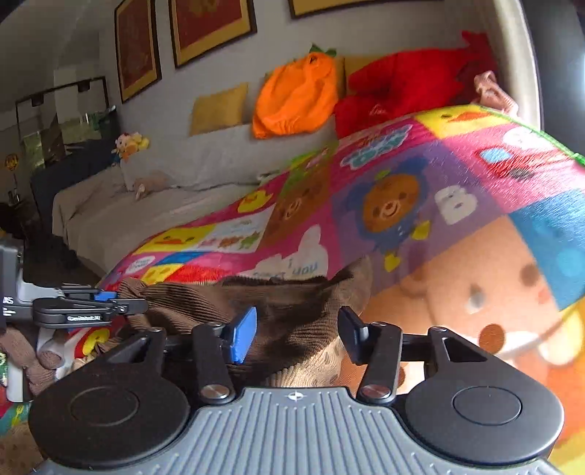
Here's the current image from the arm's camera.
Q1. Report the depth value at the point at (304,54). A rough figure will do.
A1. 101 cm

Q2. Report the depth value at the point at (253,52). A rough figure will do.
A2. 112 cm

Q3. Report the depth value at the point at (172,121). A rough figure will do.
A3. 160 cm

Q4. Report the depth value at the point at (466,125). A rough figure will do.
A4. 33 cm

Q5. Report the depth value at the point at (310,261). A rough figure will do.
A5. 39 cm

